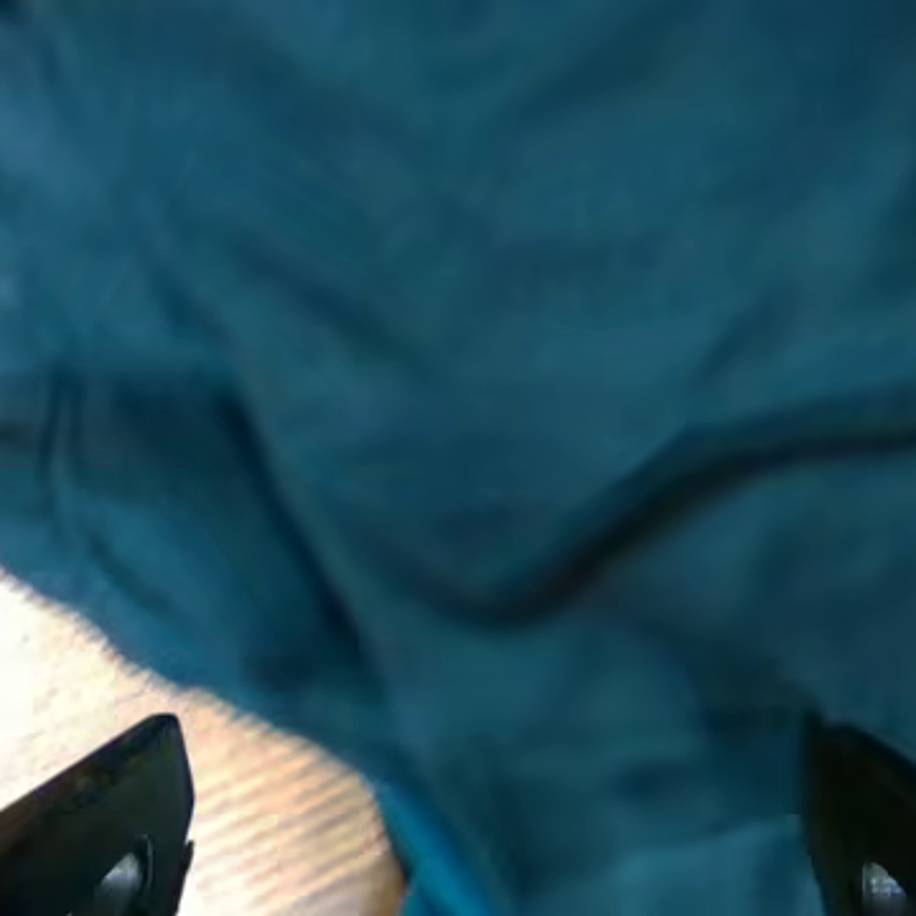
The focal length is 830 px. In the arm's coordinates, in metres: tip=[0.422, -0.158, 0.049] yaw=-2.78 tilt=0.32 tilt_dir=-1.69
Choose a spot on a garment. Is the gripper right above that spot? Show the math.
Garment: pixel (650, 372)
Going straight down, the gripper lands at: (504, 732)
Error right in the image ≈ 0.018 m
Error up in the image ≈ 0.043 m
Image right, in the arm's axes = (cos(yaw), sin(yaw)) = (cos(-2.78), sin(-2.78)) = (-0.935, -0.354)
Image up, in the arm's axes = (-sin(yaw), cos(yaw)) = (0.354, -0.935)
Move = error right · image right + error up · image up = 0.018 · (-0.935, -0.354) + 0.043 · (0.354, -0.935) = (-0.002, -0.047) m
New position = tip + move = (0.422, -0.158) + (-0.002, -0.047) = (0.420, -0.205) m
Distance to move = √((-0.002)² + (-0.047)²) = 0.047 m
Lined up (within 0.02 m)? 0.047 ≥ 0.02, so no
